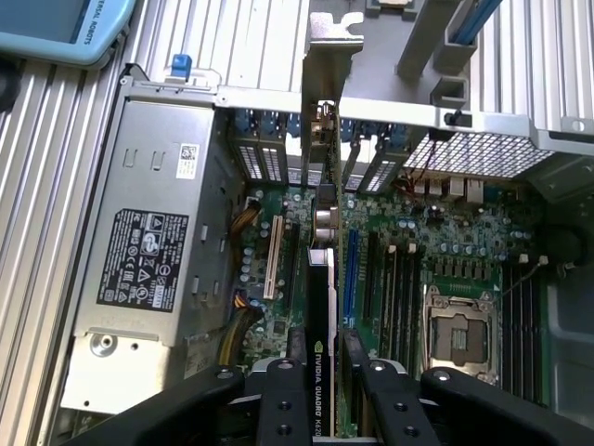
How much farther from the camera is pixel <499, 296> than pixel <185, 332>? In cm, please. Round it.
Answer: Around 13 centimetres
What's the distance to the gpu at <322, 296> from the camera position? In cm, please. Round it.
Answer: Around 15 centimetres
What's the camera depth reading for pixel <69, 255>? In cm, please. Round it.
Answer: Around 40 centimetres
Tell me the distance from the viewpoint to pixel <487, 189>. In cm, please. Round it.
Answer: Around 39 centimetres
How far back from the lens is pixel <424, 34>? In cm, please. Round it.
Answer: Around 38 centimetres
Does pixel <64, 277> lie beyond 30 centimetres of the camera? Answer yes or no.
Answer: Yes
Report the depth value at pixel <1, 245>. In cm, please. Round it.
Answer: Around 40 centimetres
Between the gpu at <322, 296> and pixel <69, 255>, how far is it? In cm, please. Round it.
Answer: Around 36 centimetres
